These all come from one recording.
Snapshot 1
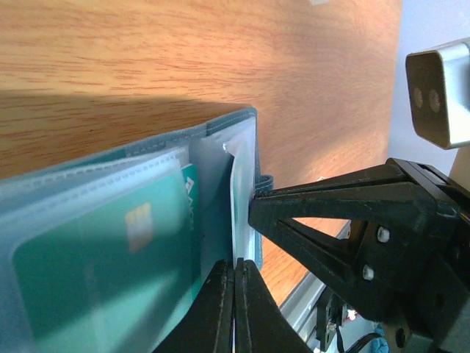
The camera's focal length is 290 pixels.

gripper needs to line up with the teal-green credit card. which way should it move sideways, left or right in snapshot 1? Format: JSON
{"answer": "left"}
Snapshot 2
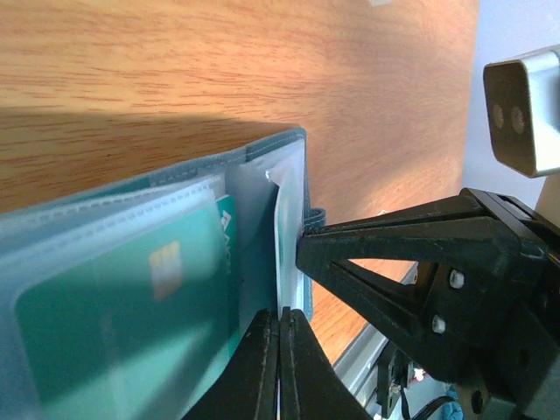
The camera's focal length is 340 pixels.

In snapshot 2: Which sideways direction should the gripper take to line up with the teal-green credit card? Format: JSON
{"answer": "left"}
